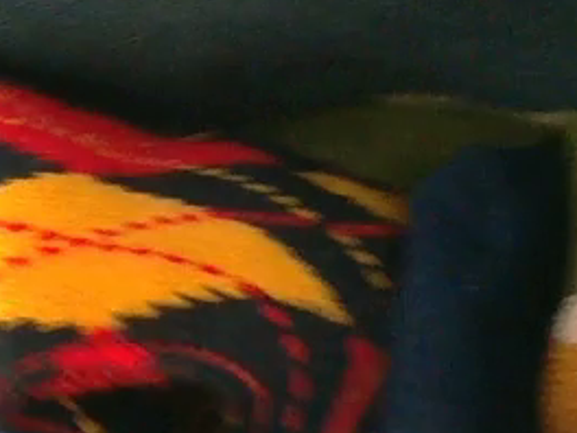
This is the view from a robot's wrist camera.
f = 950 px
In this image, the depth of the surface at (455,84) is roughly 12.0 cm.
The estimated depth of the surface at (33,132) from the camera is 11.6 cm.
The picture puts the surface at (462,337) at a depth of 11.9 cm.
With the surface at (1,307) set to zero depth, the surface at (25,101) sits at 2.7 cm.
Measured in 3D, the distance from the surface at (293,359) to the surface at (462,337) is 2.2 cm.
The camera depth at the surface at (293,359) is 11.2 cm.
The distance from the surface at (455,84) to the surface at (1,307) is 6.0 cm.
In the real scene, the surface at (25,101) and the surface at (486,55) are separated by 5.7 cm, point to point.
